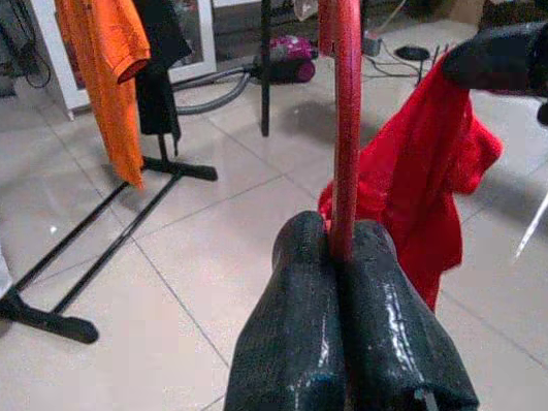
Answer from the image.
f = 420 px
Check the photo: how much farther is the spot at pixel x=115, y=405 than the spot at pixel x=483, y=68?
(A) 97.9 centimeters
(B) 59.4 centimeters
B
Looking at this photo, what's the depth of the spot at pixel x=119, y=254?
(A) 106.9 centimeters
(B) 201.0 centimeters
(C) 377.9 centimeters
A
Please tell me the depth of the spot at pixel x=33, y=349 as seen from the camera.
(A) 88.9 centimeters
(B) 61.6 centimeters
A
distance the spot at pixel x=119, y=254 and the spot at pixel x=483, y=68
(A) 101.3 centimeters
(B) 49.1 centimeters
A
Estimate how far from the lens the spot at pixel x=37, y=313 is.
(A) 92.1 centimeters
(B) 42.8 centimeters
A
Camera-to-spot at pixel x=296, y=229 range?
(A) 11.9 centimeters
(B) 8.5 centimeters
B
